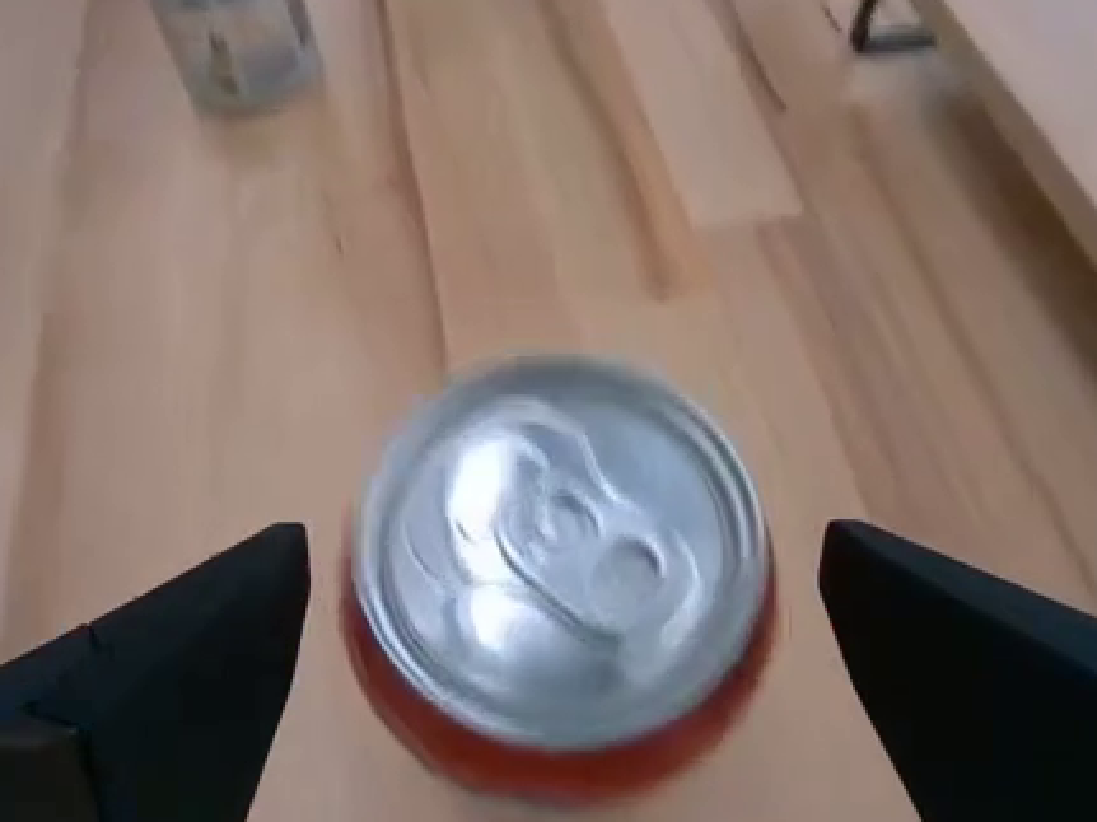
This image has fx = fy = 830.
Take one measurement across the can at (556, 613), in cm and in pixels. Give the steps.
Physical span ≈ 6.1 cm
Edges: (521, 797), (604, 362)
Span in the image = √((604 - 521)² + (797 - 362)²) = 443 px
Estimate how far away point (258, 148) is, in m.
0.328
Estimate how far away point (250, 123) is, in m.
0.336
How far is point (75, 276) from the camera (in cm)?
30.0
